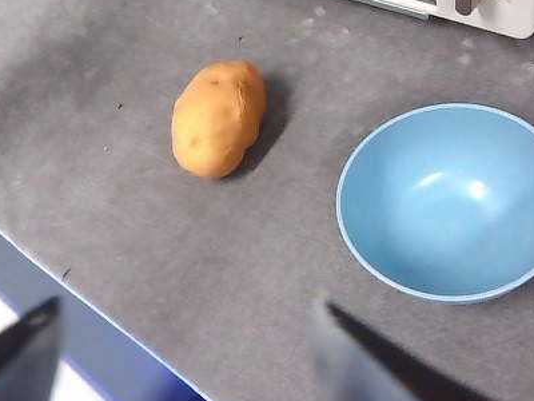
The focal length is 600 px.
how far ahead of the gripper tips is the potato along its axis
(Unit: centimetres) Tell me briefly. Around 30.4 cm forward.
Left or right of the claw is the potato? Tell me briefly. Right, judging by the image.
